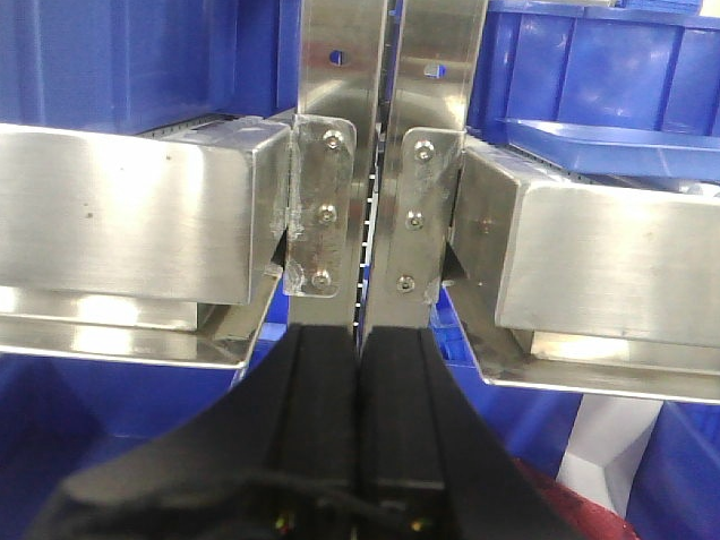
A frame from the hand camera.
Which of the surface at 138,284 and the surface at 708,44 is the camera farther from? Reply in plain English.
The surface at 708,44 is the more distant one.
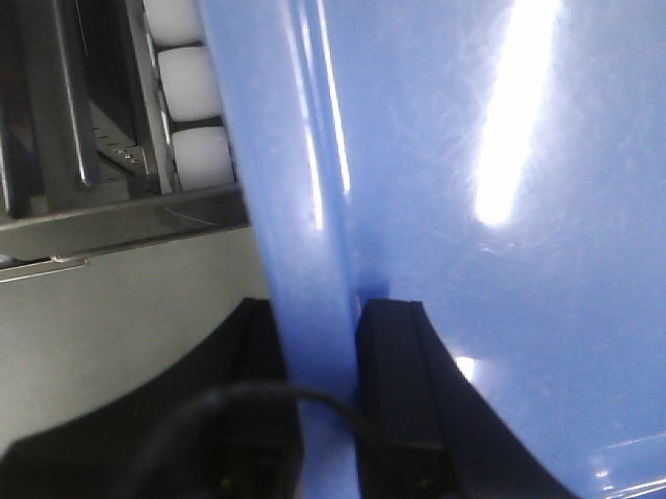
Which of the surface at 486,372 and the surface at 455,78 is the camera farther from? Reply in plain English.
The surface at 486,372 is the more distant one.
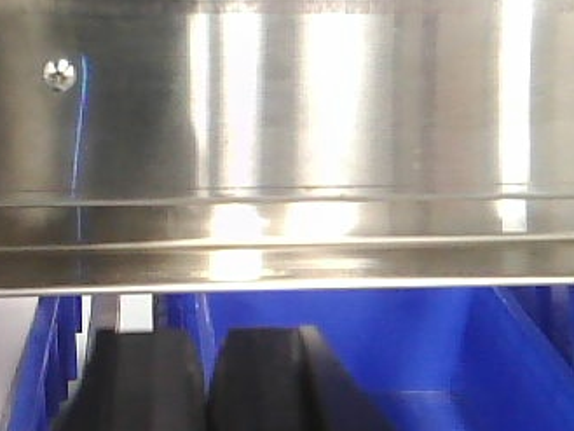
Which of the surface at 16,288 and the surface at 335,314 is the camera farther from? Reply in plain English.
The surface at 335,314 is the more distant one.
